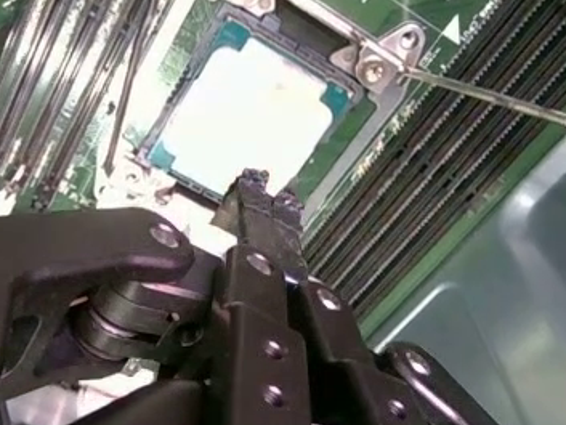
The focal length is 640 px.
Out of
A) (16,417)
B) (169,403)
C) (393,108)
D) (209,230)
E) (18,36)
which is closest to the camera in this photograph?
(169,403)

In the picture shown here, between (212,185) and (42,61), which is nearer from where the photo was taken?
(42,61)

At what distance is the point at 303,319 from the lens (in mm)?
117

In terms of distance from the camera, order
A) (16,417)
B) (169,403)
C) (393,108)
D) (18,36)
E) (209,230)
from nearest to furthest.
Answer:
1. (169,403)
2. (209,230)
3. (18,36)
4. (393,108)
5. (16,417)

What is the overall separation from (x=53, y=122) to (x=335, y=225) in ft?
0.34

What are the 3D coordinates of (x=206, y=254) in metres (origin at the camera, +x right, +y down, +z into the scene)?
(-0.016, 0.008, 0.127)

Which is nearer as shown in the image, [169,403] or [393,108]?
[169,403]

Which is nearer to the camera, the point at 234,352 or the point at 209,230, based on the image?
the point at 234,352

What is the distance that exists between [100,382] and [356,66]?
6.56 inches

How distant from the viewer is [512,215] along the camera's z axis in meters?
0.23

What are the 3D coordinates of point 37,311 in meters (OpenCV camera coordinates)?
(-0.037, 0.015, 0.091)

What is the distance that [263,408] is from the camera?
0.254ft

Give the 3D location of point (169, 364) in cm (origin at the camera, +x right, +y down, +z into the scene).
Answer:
(-2.1, 2.8, 11.2)

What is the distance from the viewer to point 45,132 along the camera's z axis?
0.668ft

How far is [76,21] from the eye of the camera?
188 millimetres

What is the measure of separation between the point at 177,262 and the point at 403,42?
123mm

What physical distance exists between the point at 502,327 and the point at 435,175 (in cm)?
5.4

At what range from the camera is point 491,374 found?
19.7 cm

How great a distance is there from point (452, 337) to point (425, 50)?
0.09 meters

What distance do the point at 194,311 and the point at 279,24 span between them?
0.365ft

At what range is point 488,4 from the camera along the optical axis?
0.20 metres

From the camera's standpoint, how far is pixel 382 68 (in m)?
0.20

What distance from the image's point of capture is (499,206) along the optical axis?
23.1cm
